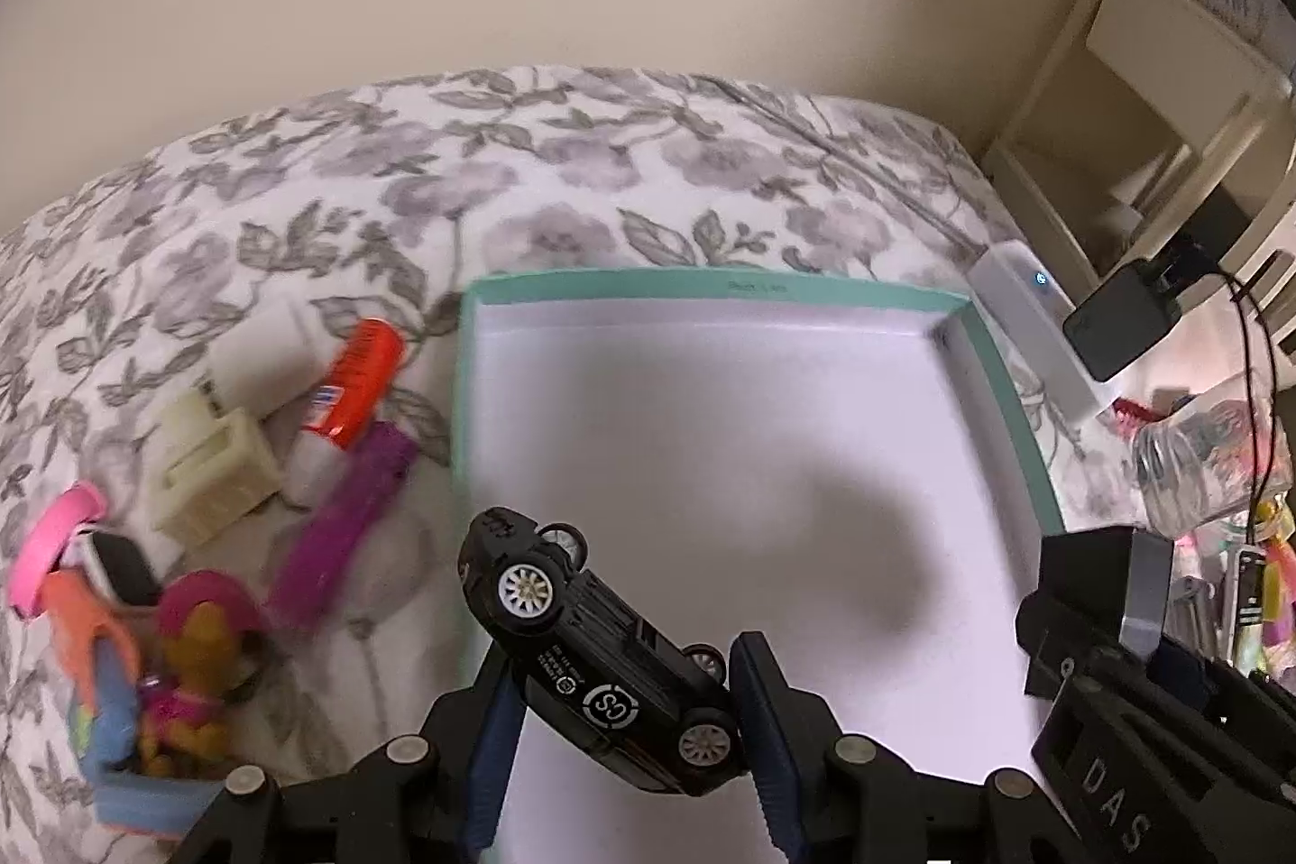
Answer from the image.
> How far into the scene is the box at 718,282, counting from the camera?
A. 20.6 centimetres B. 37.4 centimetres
A
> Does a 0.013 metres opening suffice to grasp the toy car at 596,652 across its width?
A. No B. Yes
A
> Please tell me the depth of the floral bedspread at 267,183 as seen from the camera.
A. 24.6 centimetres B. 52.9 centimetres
A
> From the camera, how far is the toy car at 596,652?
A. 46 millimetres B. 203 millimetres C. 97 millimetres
C
